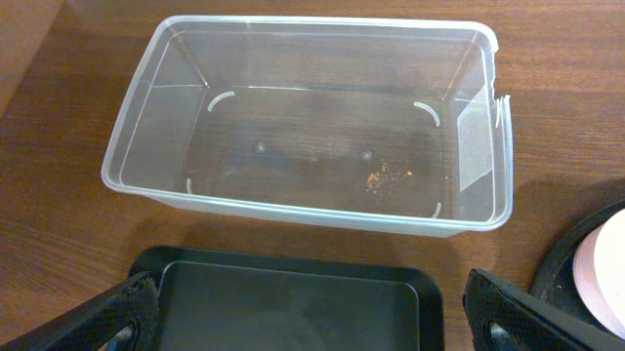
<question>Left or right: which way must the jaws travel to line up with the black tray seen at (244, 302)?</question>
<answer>Left</answer>
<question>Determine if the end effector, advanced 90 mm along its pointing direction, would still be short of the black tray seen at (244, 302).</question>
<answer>Yes</answer>
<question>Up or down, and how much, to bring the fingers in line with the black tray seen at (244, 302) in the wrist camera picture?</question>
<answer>Down: 167 mm</answer>
